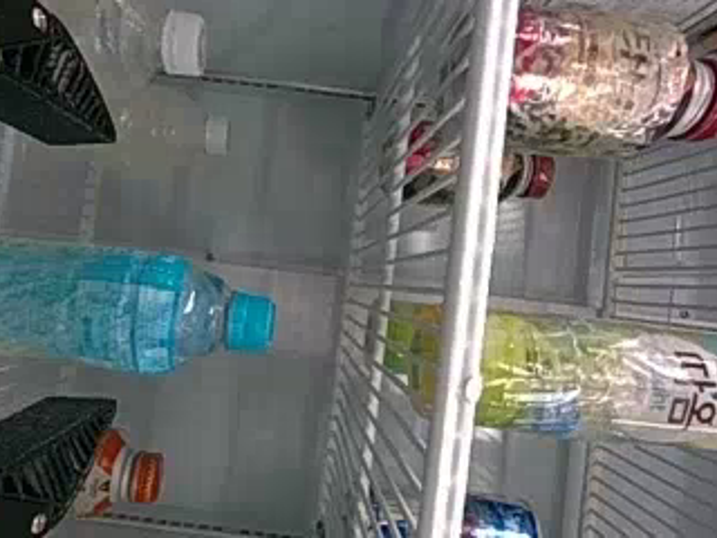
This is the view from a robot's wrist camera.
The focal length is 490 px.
the blue cap at (252,317) breadth = 2.4 centimetres.
the blue cap at (252,317) distance from lens = 25.0 centimetres.
